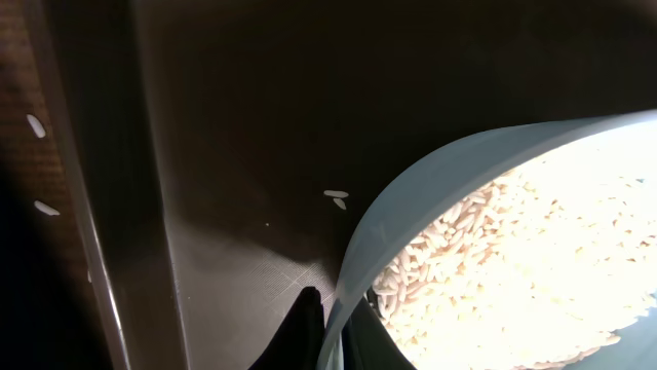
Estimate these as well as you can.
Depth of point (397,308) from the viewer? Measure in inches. Point (397,308) has a depth from the camera of 4.3 inches.
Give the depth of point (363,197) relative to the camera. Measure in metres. Measured from the camera, point (363,197) is 0.100 metres away.
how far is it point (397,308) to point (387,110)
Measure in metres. The real-world distance between point (397,308) and point (387,110) is approximately 0.063 metres.
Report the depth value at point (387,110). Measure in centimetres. From the viewpoint of this photo, point (387,110) is 9.2 centimetres away.
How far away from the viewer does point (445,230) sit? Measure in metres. From where the picture was taken, point (445,230) is about 0.105 metres away.
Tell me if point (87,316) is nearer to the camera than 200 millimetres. yes
